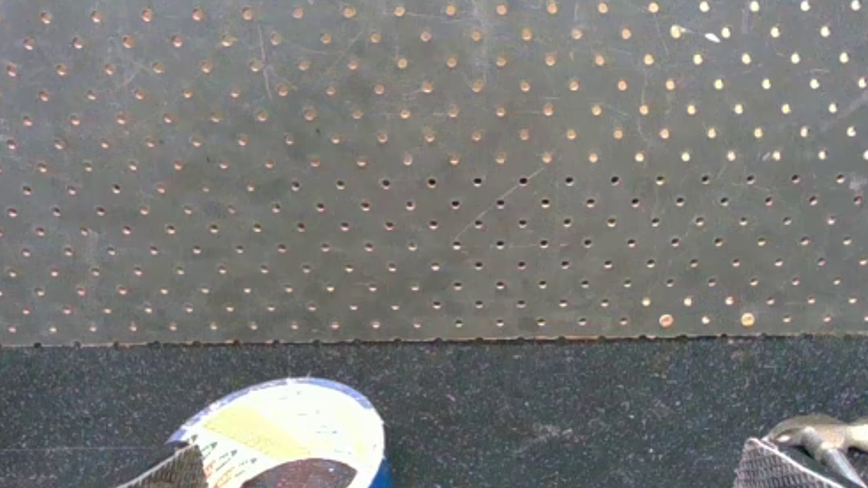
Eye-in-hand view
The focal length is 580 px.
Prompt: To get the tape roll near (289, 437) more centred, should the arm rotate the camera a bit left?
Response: yes

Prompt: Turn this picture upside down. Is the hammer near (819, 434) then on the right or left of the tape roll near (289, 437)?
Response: left

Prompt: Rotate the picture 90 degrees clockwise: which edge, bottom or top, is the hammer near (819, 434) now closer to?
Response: bottom

